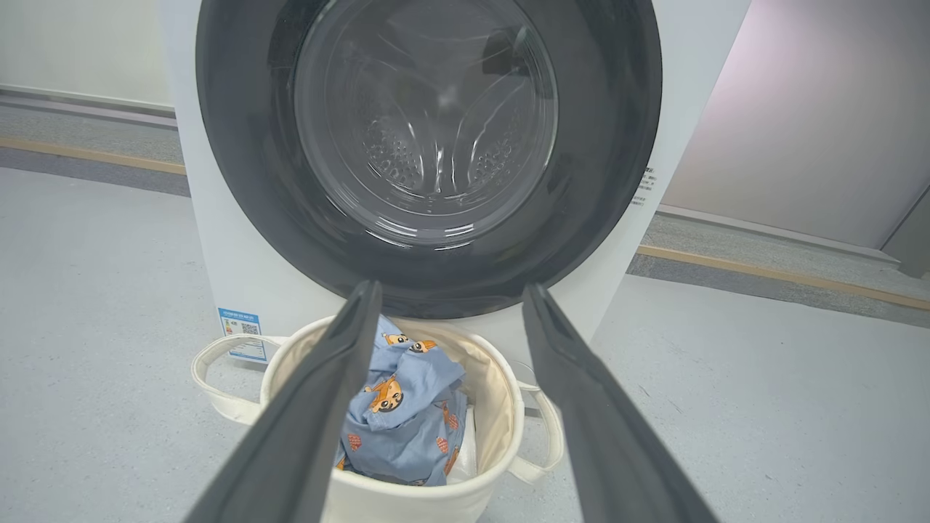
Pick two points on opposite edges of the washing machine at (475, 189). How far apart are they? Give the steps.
True size ≈ 61.4 cm
Edges: (190, 189), (664, 189)
Size in the image = 664 - 190 = 474 px
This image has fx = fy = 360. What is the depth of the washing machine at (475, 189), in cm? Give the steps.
Depth = focal length × true size / size in the image = 360 × 61.4 / 474 = 46.6 cm
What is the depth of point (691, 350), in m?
0.941
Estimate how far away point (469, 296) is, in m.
0.487
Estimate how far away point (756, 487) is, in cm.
63.4
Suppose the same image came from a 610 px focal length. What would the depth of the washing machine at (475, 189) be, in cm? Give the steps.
Depth = focal length × true size / size in the image = 610 × 61.4 / 474 = 79.0 cm
